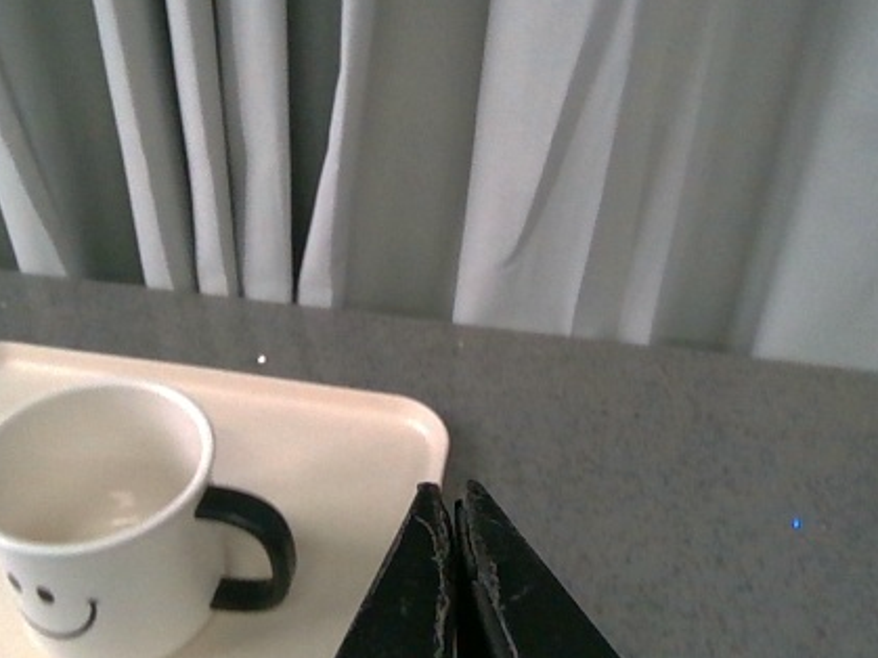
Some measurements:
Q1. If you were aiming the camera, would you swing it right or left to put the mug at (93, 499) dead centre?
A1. Left.

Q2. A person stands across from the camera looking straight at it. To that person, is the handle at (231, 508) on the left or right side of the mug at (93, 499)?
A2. Left.

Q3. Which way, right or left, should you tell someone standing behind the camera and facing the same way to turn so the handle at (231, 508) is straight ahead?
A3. Left.

